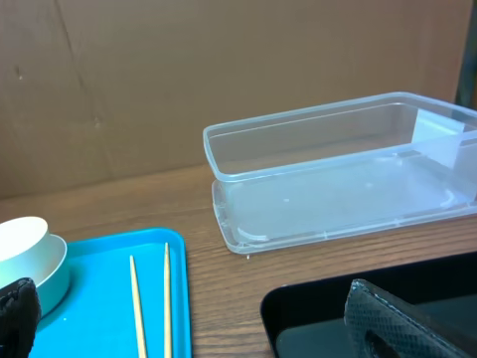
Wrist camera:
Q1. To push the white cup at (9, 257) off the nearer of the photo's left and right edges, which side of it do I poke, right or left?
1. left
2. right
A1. 2

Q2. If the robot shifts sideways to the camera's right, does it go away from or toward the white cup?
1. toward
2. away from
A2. 2

